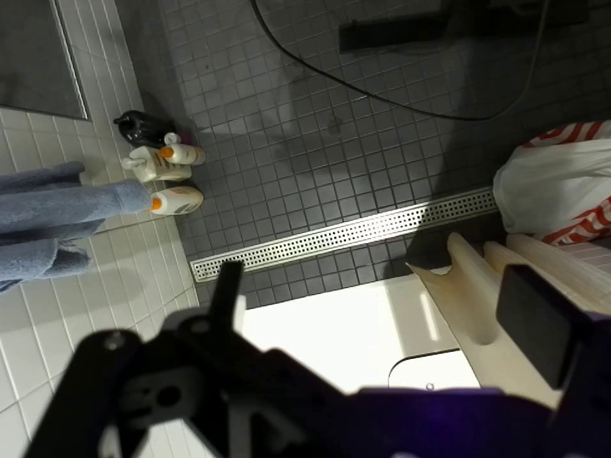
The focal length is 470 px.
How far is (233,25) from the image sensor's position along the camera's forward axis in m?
1.382

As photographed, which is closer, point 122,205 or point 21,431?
point 21,431

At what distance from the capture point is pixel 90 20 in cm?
129.3

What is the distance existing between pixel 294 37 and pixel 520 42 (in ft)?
1.976

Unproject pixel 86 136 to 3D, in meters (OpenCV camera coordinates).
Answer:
(-0.543, -0.230, 1.138)

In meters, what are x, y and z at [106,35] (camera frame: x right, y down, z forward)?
(-0.589, -0.574, 1.360)

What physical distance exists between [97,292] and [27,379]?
0.269 metres

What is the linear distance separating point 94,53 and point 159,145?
30.1 centimetres

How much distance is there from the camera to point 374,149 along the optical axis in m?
1.345

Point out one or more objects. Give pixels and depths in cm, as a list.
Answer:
- blue-grey towel (6, 222): 64.5 cm
- plastic bag (579, 178): 110.1 cm

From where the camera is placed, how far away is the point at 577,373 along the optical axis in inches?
3.72

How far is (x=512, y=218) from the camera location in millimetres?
1233

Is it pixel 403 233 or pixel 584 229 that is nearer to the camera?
pixel 584 229

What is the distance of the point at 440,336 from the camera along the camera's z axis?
1.374 meters

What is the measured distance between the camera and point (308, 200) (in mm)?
1399

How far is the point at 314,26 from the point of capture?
4.369ft

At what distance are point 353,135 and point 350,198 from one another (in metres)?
0.180

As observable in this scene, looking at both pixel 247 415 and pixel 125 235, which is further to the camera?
pixel 125 235
